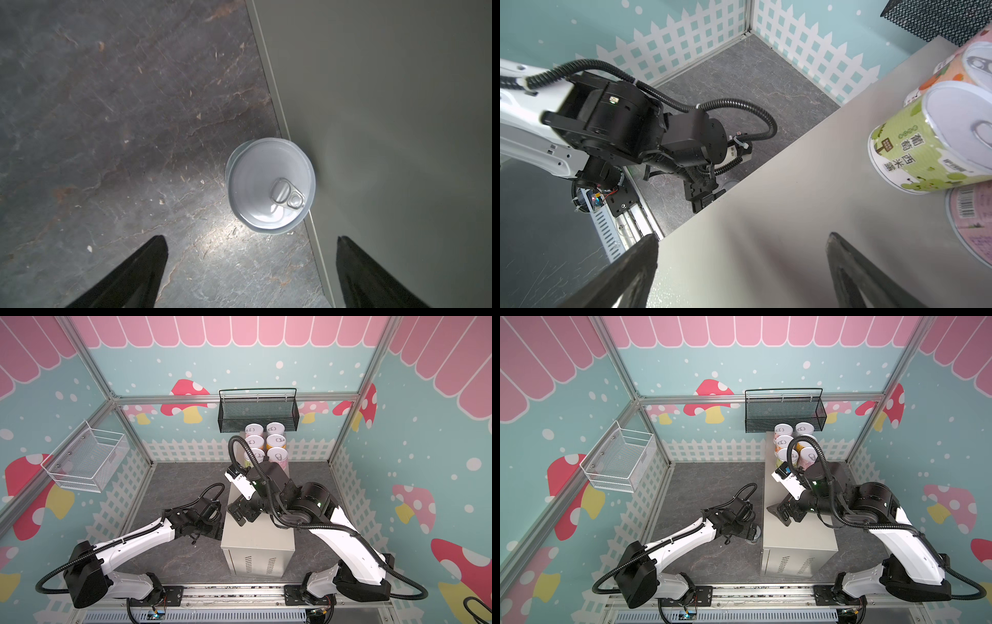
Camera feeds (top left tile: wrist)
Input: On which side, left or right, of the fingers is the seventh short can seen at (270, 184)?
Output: right
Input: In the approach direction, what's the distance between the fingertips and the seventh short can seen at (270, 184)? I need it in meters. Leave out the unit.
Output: 0.054
